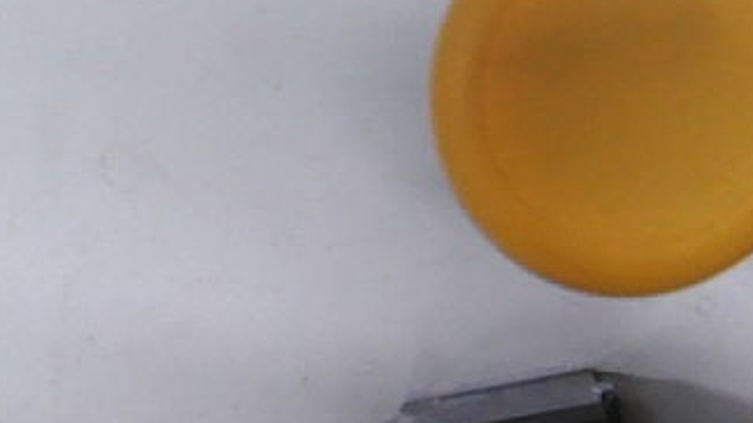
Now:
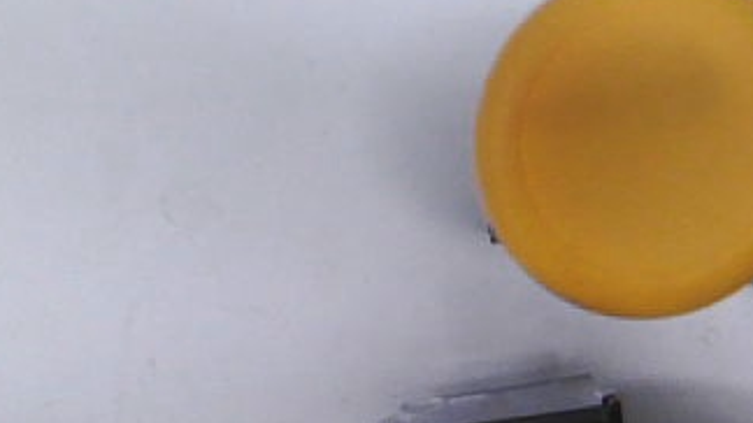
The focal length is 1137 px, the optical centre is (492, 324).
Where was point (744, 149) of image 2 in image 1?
[744, 99]
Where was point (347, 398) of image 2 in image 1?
[311, 380]
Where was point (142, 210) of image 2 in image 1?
[81, 176]
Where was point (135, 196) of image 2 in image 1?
[73, 161]
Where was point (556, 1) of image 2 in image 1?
out of view
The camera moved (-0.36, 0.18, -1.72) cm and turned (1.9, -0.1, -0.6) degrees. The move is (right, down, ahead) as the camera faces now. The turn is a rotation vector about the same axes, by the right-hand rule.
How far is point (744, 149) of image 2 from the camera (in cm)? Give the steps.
In image 1: (744, 99)
Lens distortion: small
Corrected for the turn = (744, 99) rotated by (-1.9, 0.1, 0.6) degrees = (747, 140)
Shift in y = 140 − 149 = -9 px, too small to triangulate
Depth by eye ≈ 12.3 cm
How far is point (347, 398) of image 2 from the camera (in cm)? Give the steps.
In image 1: (311, 380)
Lens distortion: small
Corrected for the turn = (311, 380) rotated by (-1.9, 0.1, 0.6) degrees = (312, 416)
Shift in x = 312 − 347 = -35 px
Pixels from centre = 312 − 492 = -180 px
Depth = (focal length × move right − pixels from centre × move ahead) ÷ shift = (1137 × (-0.36) − (-180) × (-1.72)) ÷ (-35) = (-409.32 − 309.6) ÷ (-35) = -718.92 ÷ (-35) = 20.5 cm
